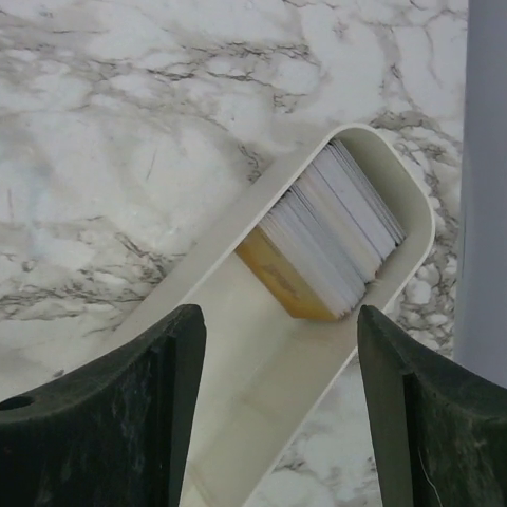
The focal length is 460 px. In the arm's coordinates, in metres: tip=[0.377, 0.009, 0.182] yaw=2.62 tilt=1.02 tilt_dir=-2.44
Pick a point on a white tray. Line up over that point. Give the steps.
White tray: pixel (278, 356)
Going straight down, the gripper lands at: (165, 300)
Error right in the image ≈ 0.078 m
Error up in the image ≈ -0.042 m
Image right, in the arm's axes = (cos(yaw), sin(yaw)) = (cos(2.62), sin(2.62)) = (-0.867, 0.498)
Image up, in the arm's axes = (-sin(yaw), cos(yaw)) = (-0.498, -0.867)
Move = error right × image right + error up × image up = 0.078 × (-0.867, 0.498) + (-0.042) × (-0.498, -0.867) = (-0.047, 0.075) m
Goal = tip + move = (0.377, 0.009) + (-0.047, 0.075) = (0.330, 0.084) m
Distance to move = √((-0.047)² + 0.075²) = 0.089 m
Lined up to begin with (within 0.02 m)? 0.089 ≥ 0.02, so no
